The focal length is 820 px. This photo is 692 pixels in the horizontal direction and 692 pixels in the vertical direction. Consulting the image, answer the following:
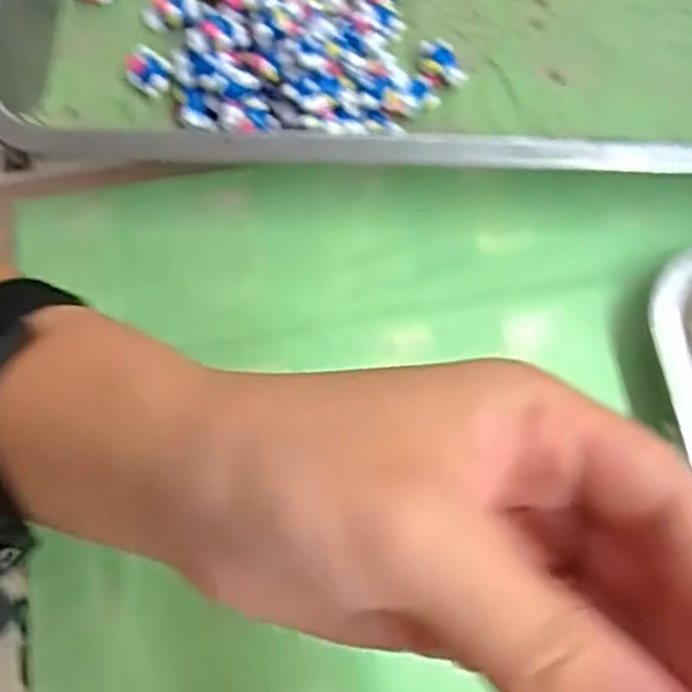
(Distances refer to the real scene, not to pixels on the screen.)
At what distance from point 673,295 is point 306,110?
6.05 inches

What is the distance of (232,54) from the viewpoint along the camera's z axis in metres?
0.326

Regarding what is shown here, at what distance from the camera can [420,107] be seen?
0.334 meters

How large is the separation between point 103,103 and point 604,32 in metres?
0.225

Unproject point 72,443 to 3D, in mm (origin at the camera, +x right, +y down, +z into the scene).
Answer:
(-63, 21, 194)

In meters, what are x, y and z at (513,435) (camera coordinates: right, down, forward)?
(0.034, 0.017, 0.169)

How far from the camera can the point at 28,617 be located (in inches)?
11.26

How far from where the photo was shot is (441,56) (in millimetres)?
343

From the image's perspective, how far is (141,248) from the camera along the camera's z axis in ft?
1.098

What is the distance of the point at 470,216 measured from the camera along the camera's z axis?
0.322 m

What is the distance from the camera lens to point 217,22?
0.332 metres

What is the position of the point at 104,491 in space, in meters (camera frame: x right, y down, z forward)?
(-0.055, 0.032, 0.193)

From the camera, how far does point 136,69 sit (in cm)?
33.4

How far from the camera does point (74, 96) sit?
344 millimetres
